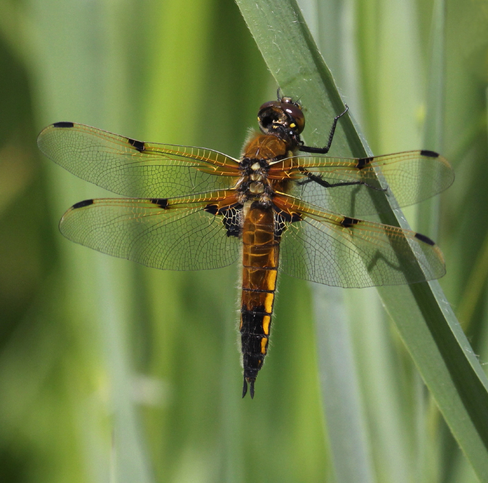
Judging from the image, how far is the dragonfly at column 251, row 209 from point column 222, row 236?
About 6 mm.
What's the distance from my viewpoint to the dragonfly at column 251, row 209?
About 99 mm.
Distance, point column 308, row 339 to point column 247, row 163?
About 28 mm.
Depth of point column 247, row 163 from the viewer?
About 99 mm.
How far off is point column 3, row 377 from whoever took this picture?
About 108 mm.
